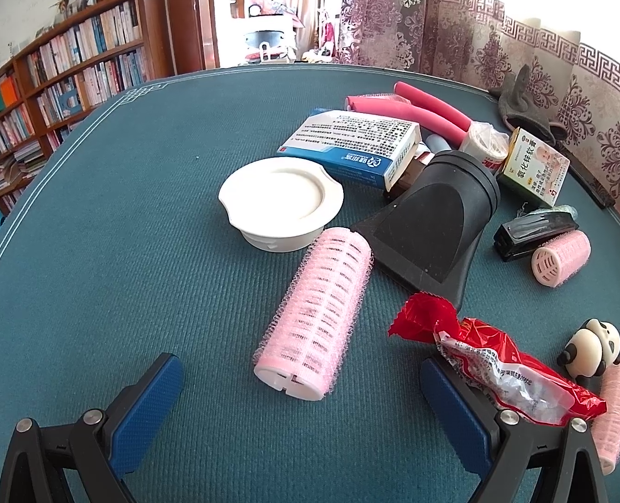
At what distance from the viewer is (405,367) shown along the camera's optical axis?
4.38 inches

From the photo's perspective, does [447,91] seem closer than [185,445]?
No

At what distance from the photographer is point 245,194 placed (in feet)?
0.50

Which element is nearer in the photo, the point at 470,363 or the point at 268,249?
the point at 470,363

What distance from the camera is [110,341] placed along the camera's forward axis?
11.2 cm

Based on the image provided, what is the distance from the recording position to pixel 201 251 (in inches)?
5.94

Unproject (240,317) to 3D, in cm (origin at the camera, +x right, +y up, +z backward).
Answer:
(-3.2, -3.0, -12.5)

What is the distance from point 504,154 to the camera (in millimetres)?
174

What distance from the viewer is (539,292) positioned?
13.7 centimetres

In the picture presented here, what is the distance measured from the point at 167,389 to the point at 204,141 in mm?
212

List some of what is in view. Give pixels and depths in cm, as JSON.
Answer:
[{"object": "white lid", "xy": [280, 201], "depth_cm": 15.1}, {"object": "blue medicine box", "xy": [356, 147], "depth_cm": 16.7}, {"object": "fat pink hair roller", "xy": [317, 311], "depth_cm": 9.7}, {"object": "red snack packet", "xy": [496, 365], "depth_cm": 8.4}, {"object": "black dryer nozzle", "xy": [435, 221], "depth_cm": 13.0}]

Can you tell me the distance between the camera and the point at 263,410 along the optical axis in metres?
0.10

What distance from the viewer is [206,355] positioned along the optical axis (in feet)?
0.37

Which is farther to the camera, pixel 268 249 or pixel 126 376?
pixel 268 249

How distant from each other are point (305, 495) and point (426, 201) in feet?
0.46

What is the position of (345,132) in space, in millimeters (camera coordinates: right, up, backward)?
(24, 79, -177)

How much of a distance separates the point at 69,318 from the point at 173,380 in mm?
89

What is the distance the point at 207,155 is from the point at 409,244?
171 mm
